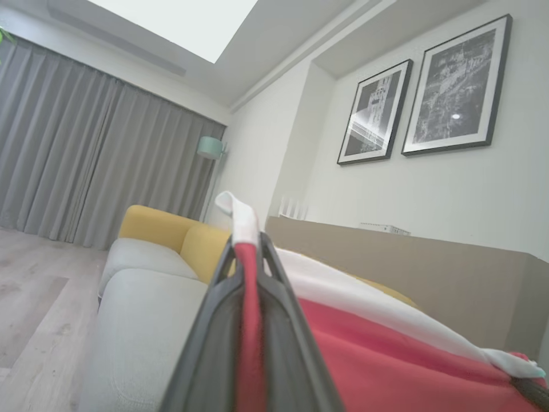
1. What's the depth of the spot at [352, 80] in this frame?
Roughly 2277 millimeters.
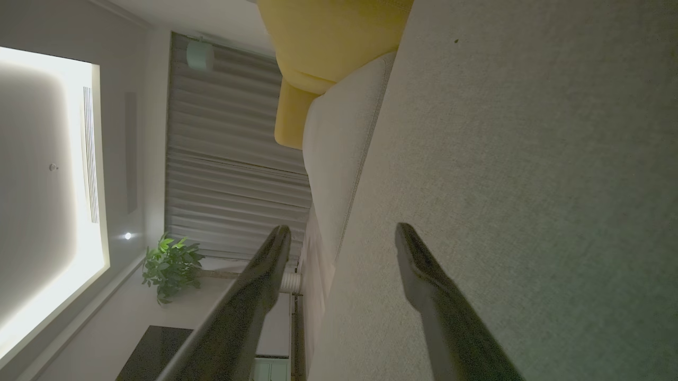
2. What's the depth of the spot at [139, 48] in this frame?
Roughly 2953 millimeters.
